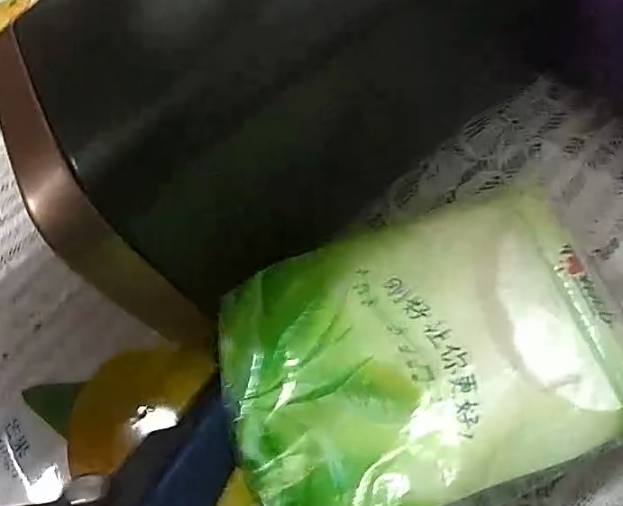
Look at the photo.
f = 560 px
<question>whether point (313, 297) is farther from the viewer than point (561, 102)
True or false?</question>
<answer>False</answer>
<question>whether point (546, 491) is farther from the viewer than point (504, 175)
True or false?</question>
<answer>False</answer>
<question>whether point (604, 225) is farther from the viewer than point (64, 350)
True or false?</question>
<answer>False</answer>
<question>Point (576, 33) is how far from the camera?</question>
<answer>4.6 inches</answer>
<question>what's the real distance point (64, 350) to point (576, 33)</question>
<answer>6.3 inches</answer>
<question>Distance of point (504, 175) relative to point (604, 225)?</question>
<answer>1.1 inches</answer>
